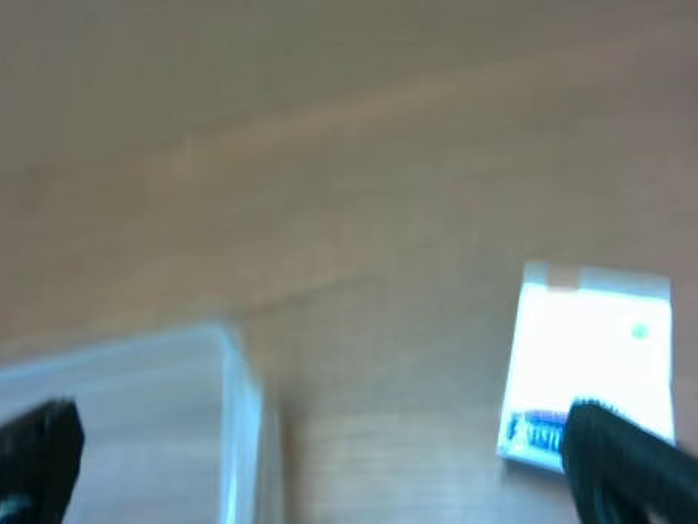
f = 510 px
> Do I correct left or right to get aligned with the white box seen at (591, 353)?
Right
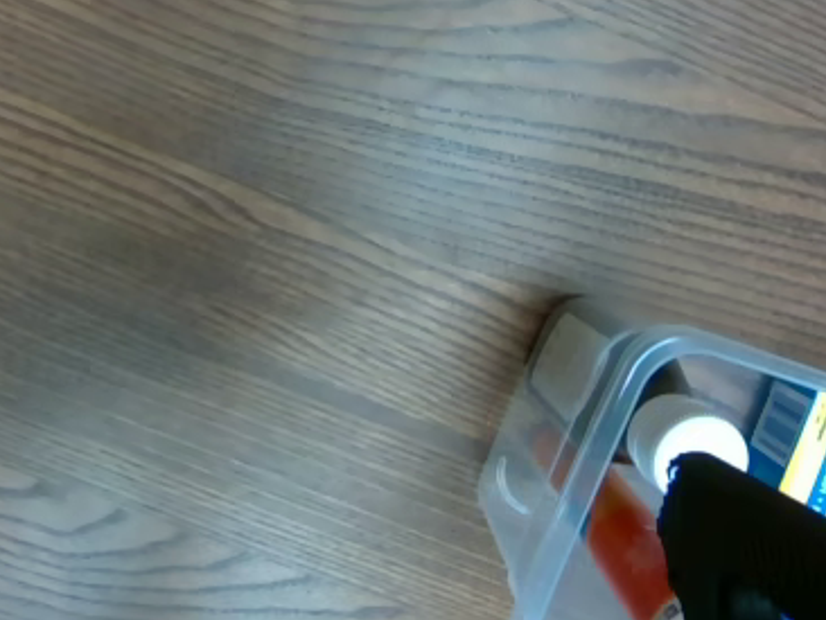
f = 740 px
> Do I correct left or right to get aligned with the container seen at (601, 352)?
Right
